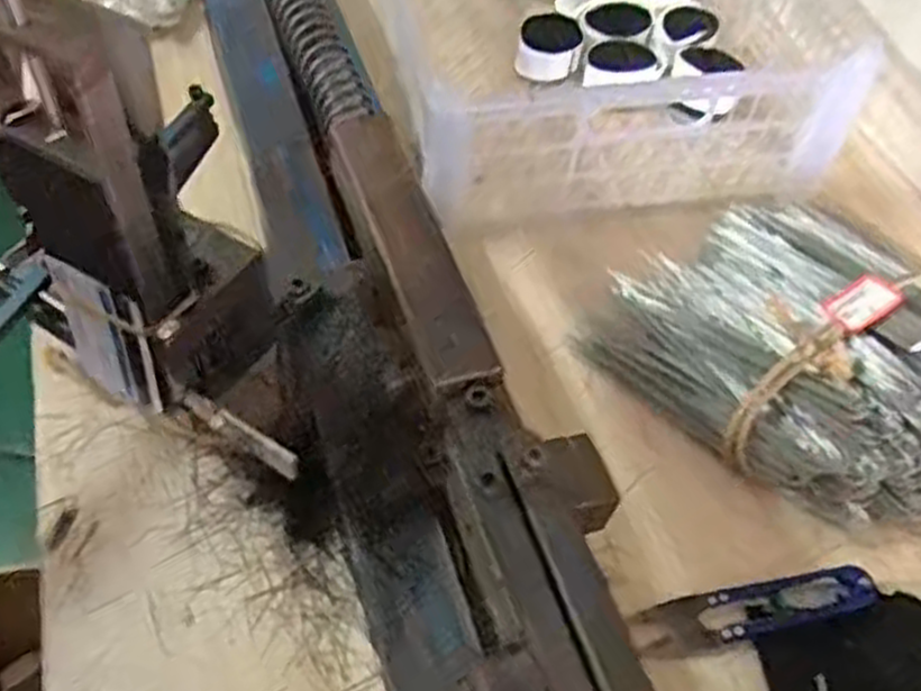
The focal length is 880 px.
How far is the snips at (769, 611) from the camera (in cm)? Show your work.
Endpoints: (632, 640), (877, 586)
Physical size ≈ 12.1 cm
Size in pixels = √((877 − 632)² + (640 − 586)²) = 251 px
Distance from the camera = focal length × physical size ÷ size in pixels = 880 × 12.1 ÷ 251 = 42.4 cm
